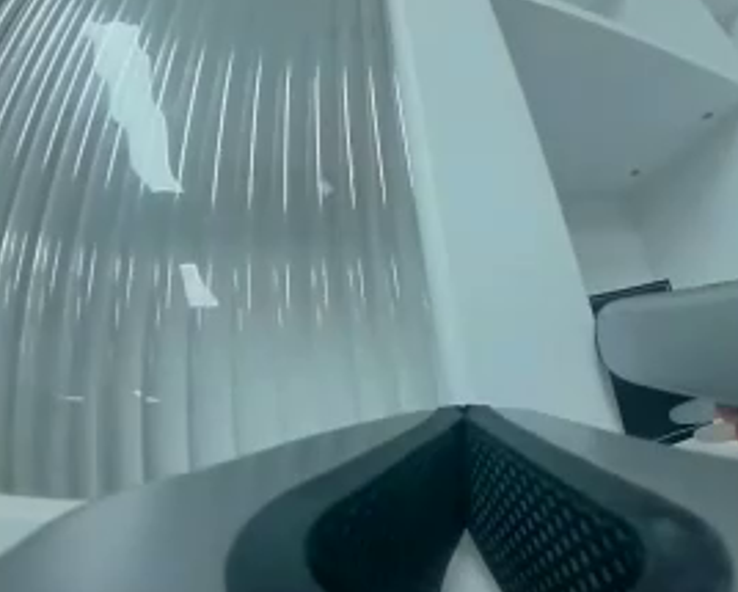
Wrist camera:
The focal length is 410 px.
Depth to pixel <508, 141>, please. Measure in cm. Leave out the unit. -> 15.1
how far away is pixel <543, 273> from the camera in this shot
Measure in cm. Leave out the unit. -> 14.0
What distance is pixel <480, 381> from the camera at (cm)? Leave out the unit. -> 13.1
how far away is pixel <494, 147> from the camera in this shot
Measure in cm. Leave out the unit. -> 14.8
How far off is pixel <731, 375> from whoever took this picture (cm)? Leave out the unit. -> 7.8
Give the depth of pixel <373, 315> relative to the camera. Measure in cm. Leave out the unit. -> 14.5
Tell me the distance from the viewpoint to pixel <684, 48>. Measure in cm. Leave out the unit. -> 38.0
